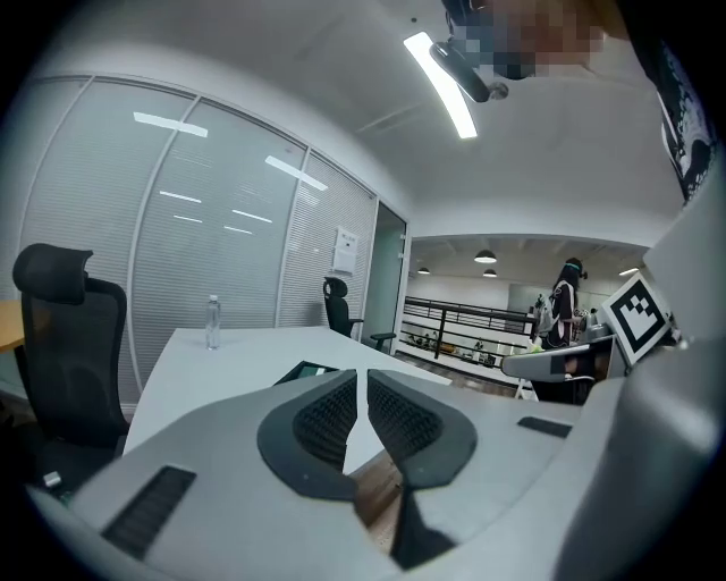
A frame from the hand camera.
What's the camera depth reading for the point at x=442, y=169?
Around 2.52 m
What's the z-distance of the point at x=342, y=178 from the camera?
Around 1.69 m
what depth is the point at x=218, y=346 at
Around 0.60 m
Is it the case that the point at x=425, y=359 is closer to the camera than the point at x=211, y=381? Return a boolean.
False
